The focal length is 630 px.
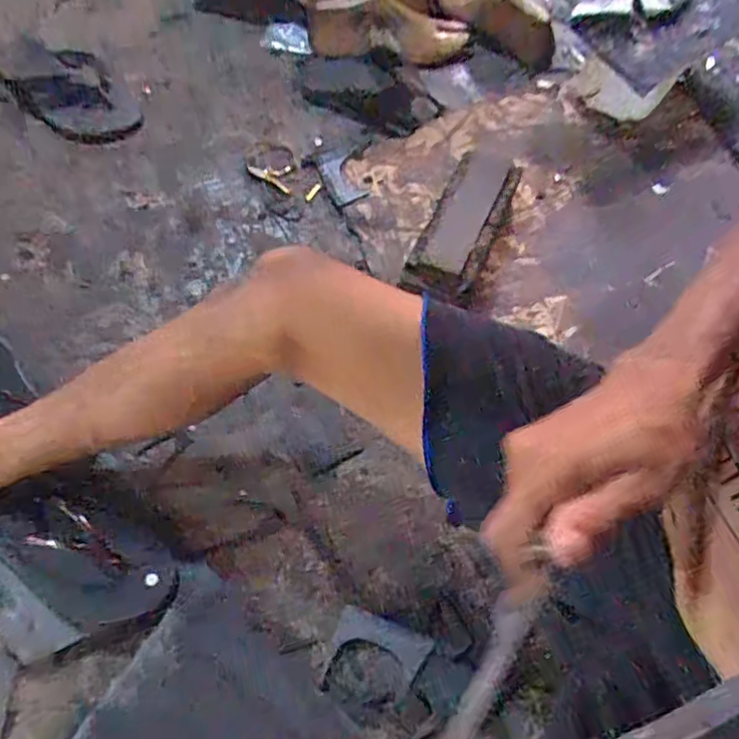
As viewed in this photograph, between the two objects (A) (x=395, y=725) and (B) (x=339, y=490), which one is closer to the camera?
(A) (x=395, y=725)

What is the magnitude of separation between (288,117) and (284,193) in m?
0.120

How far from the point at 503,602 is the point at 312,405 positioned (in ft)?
1.426

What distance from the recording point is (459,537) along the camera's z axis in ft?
2.190

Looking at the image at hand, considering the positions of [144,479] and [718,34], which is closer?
[144,479]

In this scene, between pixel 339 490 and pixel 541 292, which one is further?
pixel 541 292

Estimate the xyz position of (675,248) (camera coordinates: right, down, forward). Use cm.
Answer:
(39.2, -15.5, 80.8)

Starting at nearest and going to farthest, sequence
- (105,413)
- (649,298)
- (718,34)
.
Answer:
1. (105,413)
2. (649,298)
3. (718,34)

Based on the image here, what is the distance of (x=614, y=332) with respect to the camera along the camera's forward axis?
0.766 metres

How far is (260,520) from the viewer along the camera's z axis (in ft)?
2.220

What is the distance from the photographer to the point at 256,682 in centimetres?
60.8

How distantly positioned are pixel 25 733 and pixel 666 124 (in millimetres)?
1052

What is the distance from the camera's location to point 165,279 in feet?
2.592

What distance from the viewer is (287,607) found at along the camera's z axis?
0.644 m

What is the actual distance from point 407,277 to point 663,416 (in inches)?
17.46

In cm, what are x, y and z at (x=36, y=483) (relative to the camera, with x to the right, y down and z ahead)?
(-33.6, 11.5, 63.7)

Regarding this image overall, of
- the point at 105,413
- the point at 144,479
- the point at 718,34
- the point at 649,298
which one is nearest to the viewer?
the point at 105,413

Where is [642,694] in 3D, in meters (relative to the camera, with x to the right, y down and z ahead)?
(0.102, 0.121, 0.235)

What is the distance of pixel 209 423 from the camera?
2.243ft

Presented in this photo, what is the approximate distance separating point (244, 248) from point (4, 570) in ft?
1.476

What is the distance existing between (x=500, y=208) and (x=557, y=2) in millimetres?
543

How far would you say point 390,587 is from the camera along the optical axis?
0.654 m

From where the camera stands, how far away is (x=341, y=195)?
862 millimetres
